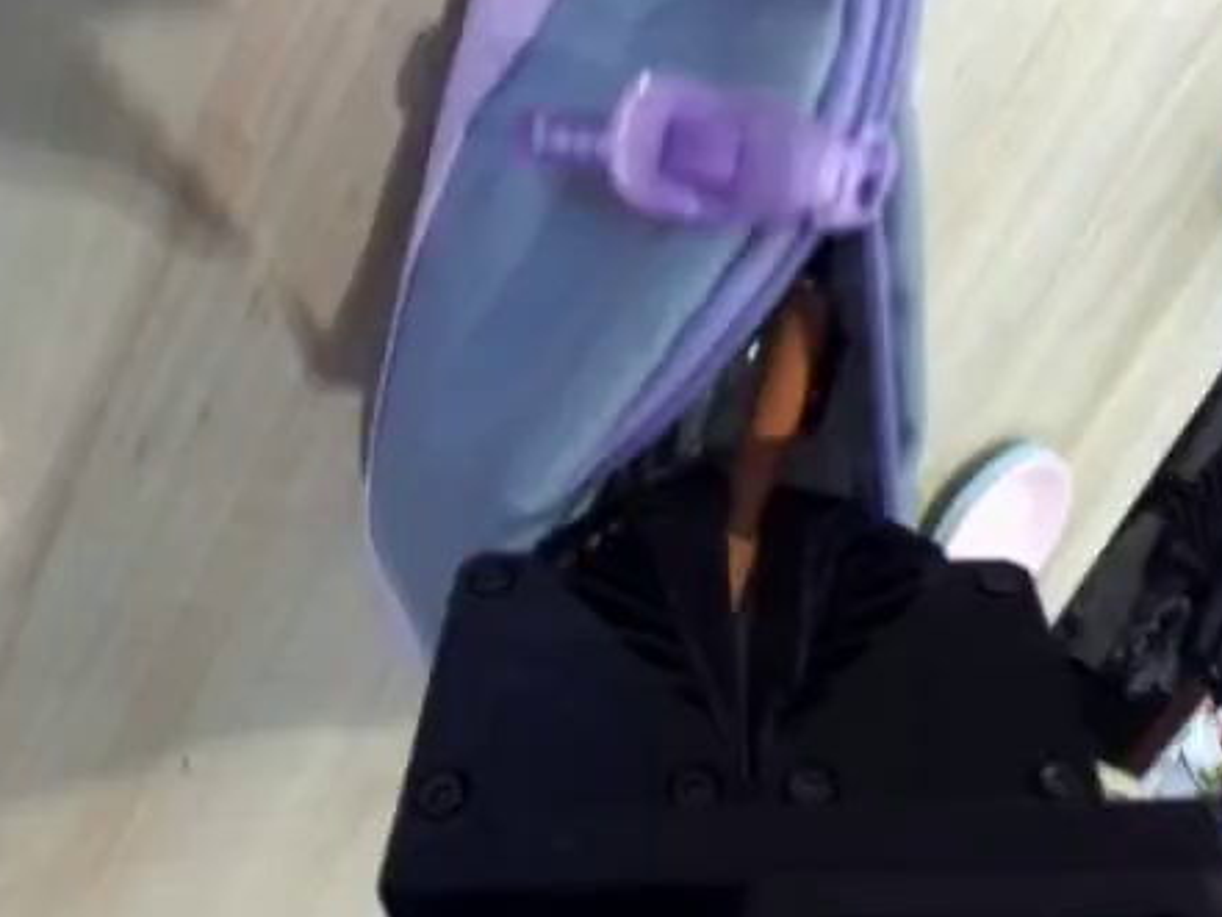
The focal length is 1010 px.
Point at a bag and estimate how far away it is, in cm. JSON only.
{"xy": [647, 308], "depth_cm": 15.9}
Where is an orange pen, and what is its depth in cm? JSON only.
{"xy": [780, 414], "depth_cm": 19.0}
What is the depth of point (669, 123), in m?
0.15
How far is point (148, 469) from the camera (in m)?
0.20
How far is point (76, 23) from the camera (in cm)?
16.3
